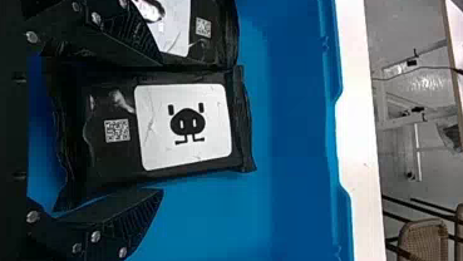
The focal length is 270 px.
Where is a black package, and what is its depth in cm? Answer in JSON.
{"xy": [153, 123], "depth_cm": 18.0}
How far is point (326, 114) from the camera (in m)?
0.236
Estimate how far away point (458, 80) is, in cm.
84.2
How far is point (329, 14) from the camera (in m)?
0.252
